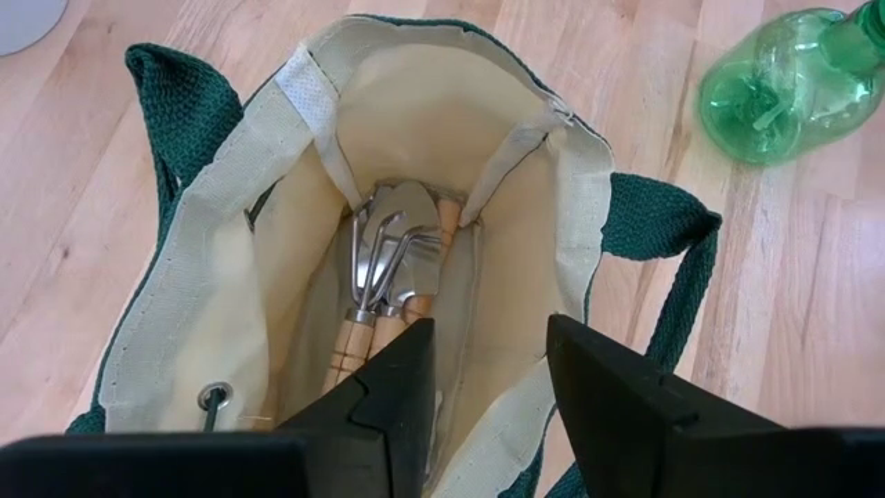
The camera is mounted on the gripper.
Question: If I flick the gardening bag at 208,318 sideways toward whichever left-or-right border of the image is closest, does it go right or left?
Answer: Left.

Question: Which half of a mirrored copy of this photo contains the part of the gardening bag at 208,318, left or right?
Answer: Right.

